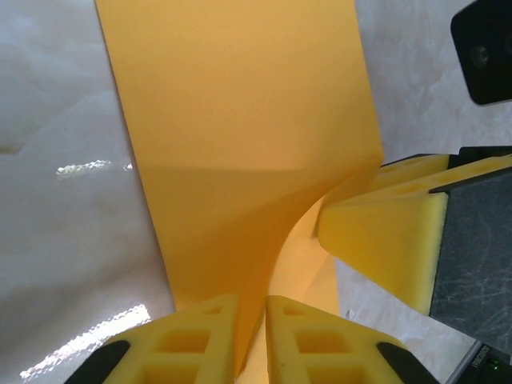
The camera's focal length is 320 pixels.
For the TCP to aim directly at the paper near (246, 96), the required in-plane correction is 0 cm to the left and 5 cm up.
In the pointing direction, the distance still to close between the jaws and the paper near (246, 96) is 7 cm.
